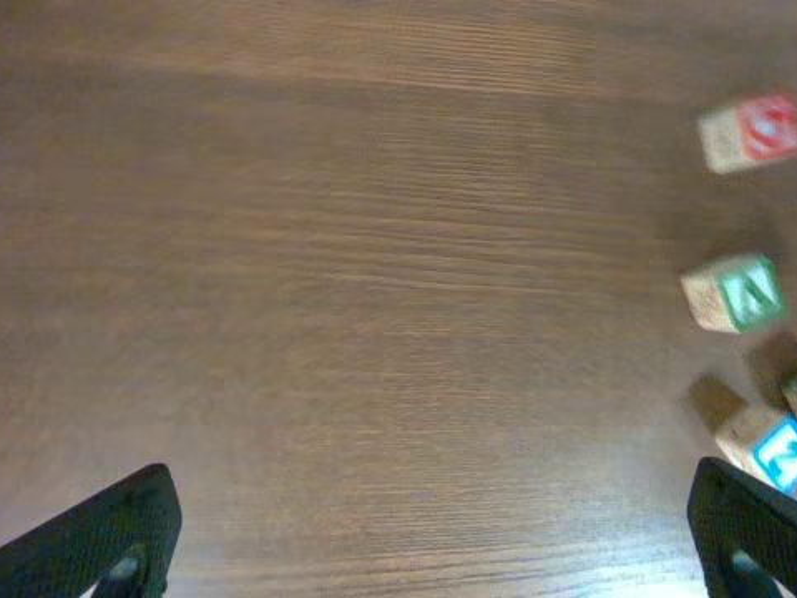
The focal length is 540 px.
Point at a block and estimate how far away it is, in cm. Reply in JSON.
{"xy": [738, 304], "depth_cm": 26.6}
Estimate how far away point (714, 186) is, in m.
0.296
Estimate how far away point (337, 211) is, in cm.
27.5
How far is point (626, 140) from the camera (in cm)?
29.1
